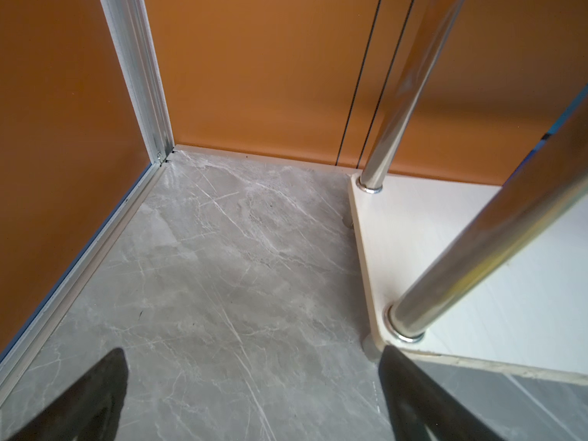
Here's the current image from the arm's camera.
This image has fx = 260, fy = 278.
Answer this for the image: the point at (266, 223) closer to the camera than the point at (356, 348)? nope
How far back from the lens is the point at (434, 202) in millimetres? 319 millimeters
What depth would a depth sensor at the camera report for the point at (508, 195) in millimetres? 128 millimeters
